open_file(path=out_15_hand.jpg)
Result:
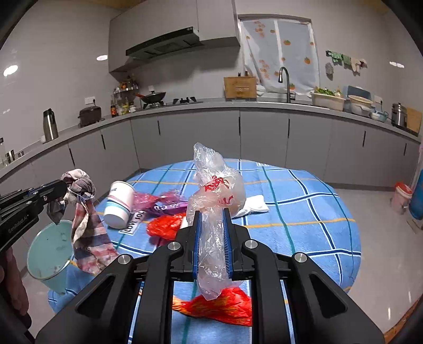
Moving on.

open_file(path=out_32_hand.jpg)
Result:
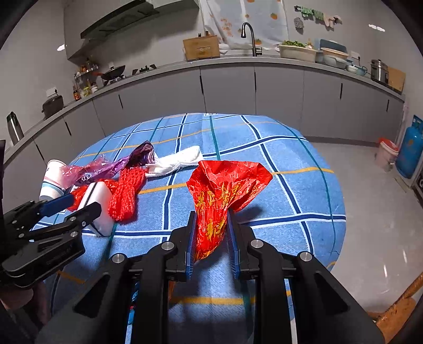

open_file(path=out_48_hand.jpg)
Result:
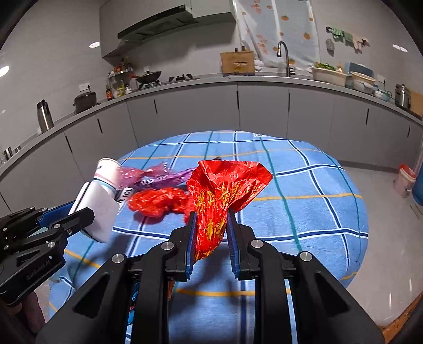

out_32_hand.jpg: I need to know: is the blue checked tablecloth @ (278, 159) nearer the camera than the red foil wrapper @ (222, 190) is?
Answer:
no
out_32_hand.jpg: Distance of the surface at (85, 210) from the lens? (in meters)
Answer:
approximately 0.13 m
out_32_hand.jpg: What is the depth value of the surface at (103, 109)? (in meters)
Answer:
approximately 1.42 m
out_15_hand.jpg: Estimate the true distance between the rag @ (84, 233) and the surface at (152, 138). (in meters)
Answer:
approximately 1.70 m
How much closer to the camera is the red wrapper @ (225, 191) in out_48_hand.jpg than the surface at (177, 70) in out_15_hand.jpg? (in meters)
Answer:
1.70 m
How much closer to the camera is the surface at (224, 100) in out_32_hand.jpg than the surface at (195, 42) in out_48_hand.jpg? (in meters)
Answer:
0.23 m
